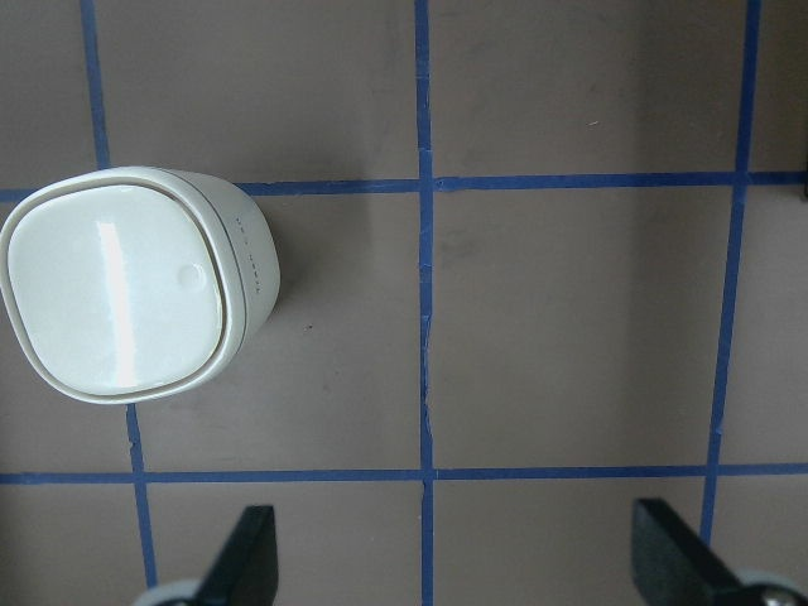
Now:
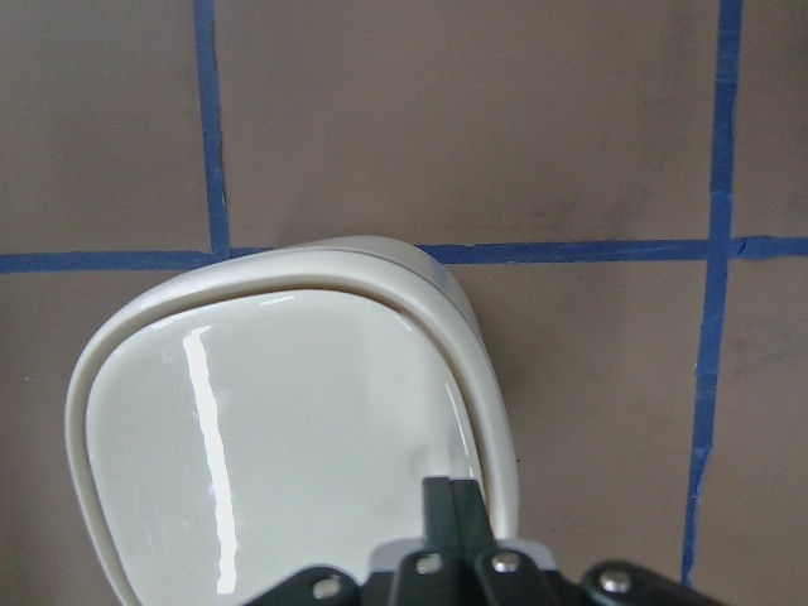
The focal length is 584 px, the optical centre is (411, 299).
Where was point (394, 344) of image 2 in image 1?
[166, 212]
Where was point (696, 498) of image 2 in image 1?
[426, 348]
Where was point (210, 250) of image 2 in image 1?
hidden
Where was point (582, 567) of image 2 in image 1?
[357, 398]
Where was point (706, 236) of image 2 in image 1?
[417, 177]
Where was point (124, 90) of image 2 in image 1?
[37, 79]
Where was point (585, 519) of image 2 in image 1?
[357, 365]
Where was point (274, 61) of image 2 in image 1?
[136, 61]
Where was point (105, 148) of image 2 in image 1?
[25, 118]
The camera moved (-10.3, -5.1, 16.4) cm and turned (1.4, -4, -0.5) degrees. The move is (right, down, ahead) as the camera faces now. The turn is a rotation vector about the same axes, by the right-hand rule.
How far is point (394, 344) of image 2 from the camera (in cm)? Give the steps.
Same point in image 1: (166, 212)
Lens distortion: small
Without the rotation = (166, 212) rotated by (-1.4, 4, 0.5) degrees = (214, 227)
Parallax in x = 214 - 394 = -180 px
Pixels from centre = 214 - 411 = -197 px
Depth = (focal length * move right - pixels from centre * move ahead) / parallax = (584 * (-10.3) - (-197) * 16.4) / (-180) = (-6015.2 - (-3230.8)) / (-180) = -2784.4 / (-180) = 15.5 cm
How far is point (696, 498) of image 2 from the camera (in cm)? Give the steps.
Same point in image 1: (426, 348)
Lens distortion: small
Without the rotation = (426, 348) rotated by (-1.4, 4, 0.5) degrees = (467, 363)
Parallax in x = 467 - 696 = -229 px
Pixels from centre = 467 - 411 = 56 px
Depth = (focal length * move right - pixels from centre * move ahead) / parallax = (584 * (-10.3) - 56 * 16.4) / (-229) = (-6015.2 - 918.4) / (-229) = -6933.6 / (-229) = 30.3 cm
